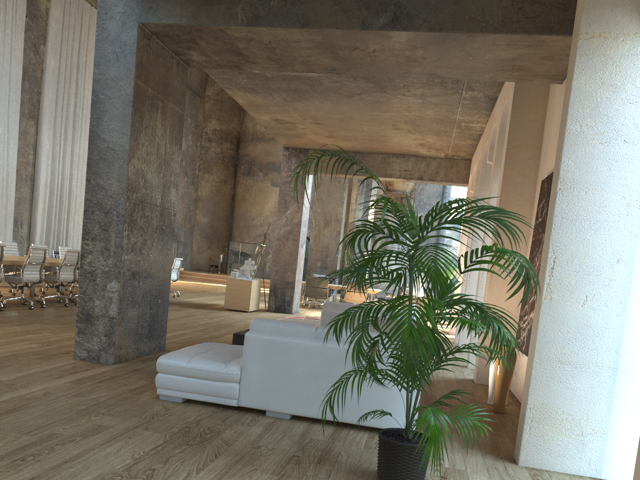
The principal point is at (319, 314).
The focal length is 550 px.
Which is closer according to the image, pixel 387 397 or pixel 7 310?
pixel 387 397

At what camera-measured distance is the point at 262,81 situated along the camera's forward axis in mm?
8269

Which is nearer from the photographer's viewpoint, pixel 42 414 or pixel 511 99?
pixel 42 414

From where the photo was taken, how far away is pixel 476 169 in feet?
33.7

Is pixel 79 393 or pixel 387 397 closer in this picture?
pixel 387 397

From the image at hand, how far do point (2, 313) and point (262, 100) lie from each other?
5.30m

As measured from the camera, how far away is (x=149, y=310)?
6.03 metres

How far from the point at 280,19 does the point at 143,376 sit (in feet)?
11.4

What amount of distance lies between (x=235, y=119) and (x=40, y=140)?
44.7 feet

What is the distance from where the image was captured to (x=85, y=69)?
17611 millimetres

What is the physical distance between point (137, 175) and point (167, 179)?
64cm

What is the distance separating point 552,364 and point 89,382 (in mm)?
3617

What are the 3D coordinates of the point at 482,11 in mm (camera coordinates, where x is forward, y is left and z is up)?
(4604, -1360, 2537)

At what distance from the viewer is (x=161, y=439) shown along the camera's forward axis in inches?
135

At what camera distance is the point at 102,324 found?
5421mm

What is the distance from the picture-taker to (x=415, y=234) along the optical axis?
3051 mm

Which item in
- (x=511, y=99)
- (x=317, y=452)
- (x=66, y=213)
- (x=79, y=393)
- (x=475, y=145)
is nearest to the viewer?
(x=317, y=452)

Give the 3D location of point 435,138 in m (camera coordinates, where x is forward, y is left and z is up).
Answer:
(10.52, -2.21, 3.37)

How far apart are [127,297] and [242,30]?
2775mm

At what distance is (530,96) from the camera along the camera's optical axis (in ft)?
20.3

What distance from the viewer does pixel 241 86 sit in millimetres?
8614

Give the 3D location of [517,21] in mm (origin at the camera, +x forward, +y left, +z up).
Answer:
(4561, -1638, 2431)

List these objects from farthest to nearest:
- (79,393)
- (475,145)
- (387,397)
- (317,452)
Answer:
(475,145) > (79,393) > (387,397) > (317,452)
